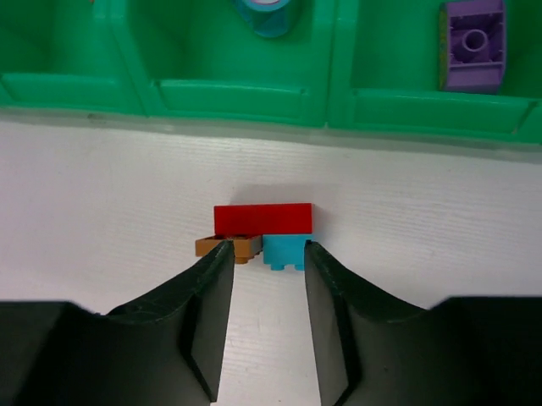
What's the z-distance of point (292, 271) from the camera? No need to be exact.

Maybe 24 cm.

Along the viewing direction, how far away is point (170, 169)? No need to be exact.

It's 26 cm away.

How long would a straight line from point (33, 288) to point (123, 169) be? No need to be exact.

Estimated: 13 cm.

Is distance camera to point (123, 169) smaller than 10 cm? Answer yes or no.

No

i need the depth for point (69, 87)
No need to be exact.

Somewhere near 22 cm.

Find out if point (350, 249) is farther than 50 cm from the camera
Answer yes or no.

No

